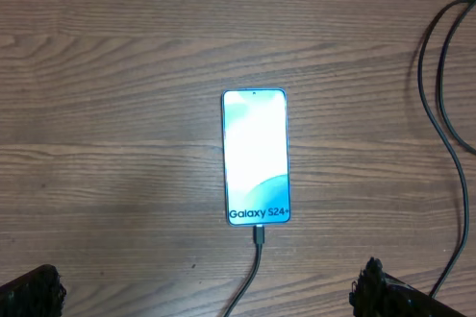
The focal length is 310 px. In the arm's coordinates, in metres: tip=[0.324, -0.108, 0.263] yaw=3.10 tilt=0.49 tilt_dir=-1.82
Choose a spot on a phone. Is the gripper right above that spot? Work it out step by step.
Phone: pixel (255, 123)
Where the gripper would land: (187, 208)
Offset right in the image ≈ 0.077 m
Offset up in the image ≈ 0.099 m
Image right, in the arm's axes = (cos(yaw), sin(yaw)) = (cos(3.10), sin(3.10)) = (-0.999, 0.042)
Image up, in the arm's axes = (-sin(yaw), cos(yaw)) = (-0.042, -0.999)
Move = offset right * image right + offset up * image up = 0.077 * (-0.999, 0.042) + 0.099 * (-0.042, -0.999) = (-0.081, -0.096) m
Target = tip + move = (0.324, -0.108) + (-0.081, -0.096) = (0.243, -0.204) m
Length of the move = sqrt((-0.081)^2 + (-0.096)^2) = 0.126 m
Lined up (within 0.02 m)? 0.126 >= 0.02, so no
